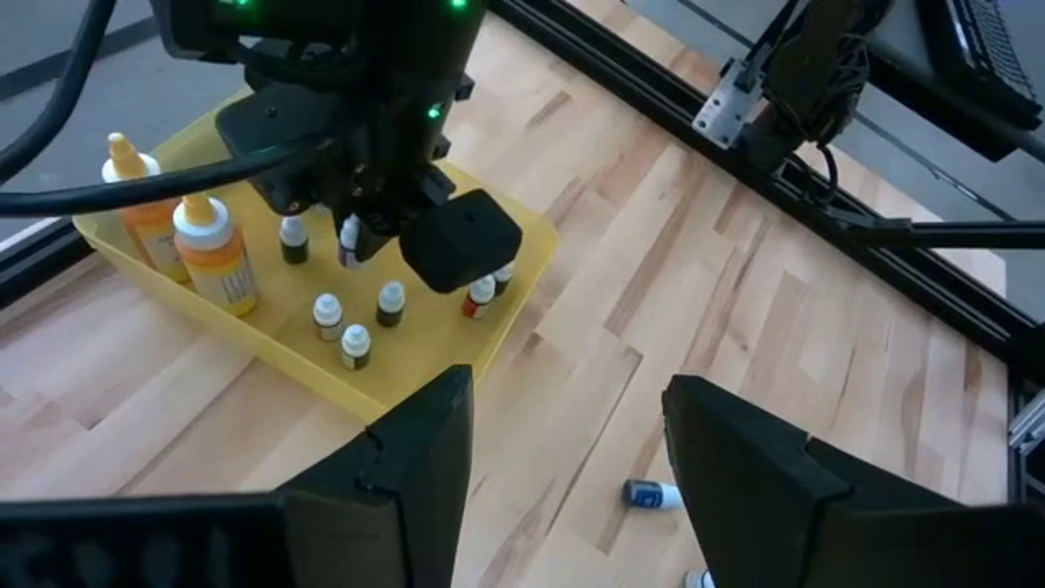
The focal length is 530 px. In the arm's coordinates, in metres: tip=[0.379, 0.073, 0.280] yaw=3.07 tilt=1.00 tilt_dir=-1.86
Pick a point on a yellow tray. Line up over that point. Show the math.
Yellow tray: at (436, 340)
Spot straight below the gripper: (402, 575)
Offset right in the picture ≈ 0.004 m
Offset up in the picture ≈ 0.158 m
Picture right, in the arm's axes = (cos(yaw), sin(yaw)) = (cos(3.07), sin(3.07)) = (-0.997, 0.072)
Picture up, in the arm's axes = (-sin(yaw), cos(yaw)) = (-0.072, -0.997)
Move = offset right * picture right + offset up * picture up = 0.004 * (-0.997, 0.072) + 0.158 * (-0.072, -0.997) = (-0.015, -0.157) m
New position = tip + move = (0.379, 0.073) + (-0.015, -0.157) = (0.364, -0.084) m
Distance to move = sqrt((-0.015)^2 + (-0.157)^2) = 0.158 m
Lined up already (within 0.02 m)? 0.158 >= 0.02, so no
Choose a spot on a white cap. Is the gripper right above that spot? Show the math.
White cap: at (394, 293)
Spot straight below the gripper: (402, 575)
Offset right in the picture ≈ -0.035 m
Offset up in the picture ≈ 0.164 m
Picture right, in the arm's axes = (cos(yaw), sin(yaw)) = (cos(3.07), sin(3.07)) = (-0.997, 0.072)
Picture up, in the arm's axes = (-sin(yaw), cos(yaw)) = (-0.072, -0.997)
Move = offset right * picture right + offset up * picture up = -0.035 * (-0.997, 0.072) + 0.164 * (-0.072, -0.997) = (0.023, -0.166) m
New position = tip + move = (0.379, 0.073) + (0.023, -0.166) = (0.402, -0.093) m
Distance to move = sqrt(0.023^2 + (-0.166)^2) = 0.168 m
Lined up (within 0.02 m)? 0.168 >= 0.02, so no
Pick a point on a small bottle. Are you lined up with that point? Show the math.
Small bottle: at (208, 237)
Spot straight below the gripper: (402, 575)
Offset right in the picture ≈ -0.138 m
Offset up in the picture ≈ 0.146 m
Picture right, in the arm's axes = (cos(yaw), sin(yaw)) = (cos(3.07), sin(3.07)) = (-0.997, 0.072)
Picture up, in the arm's axes = (-sin(yaw), cos(yaw)) = (-0.072, -0.997)
Move = offset right * picture right + offset up * picture up = -0.138 * (-0.997, 0.072) + 0.146 * (-0.072, -0.997) = (0.127, -0.155) m
New position = tip + move = (0.379, 0.073) + (0.127, -0.155) = (0.506, -0.082) m
Distance to move = sqrt(0.127^2 + (-0.155)^2) = 0.200 m
Lined up (within 0.02 m)? 0.200 >= 0.02, so no
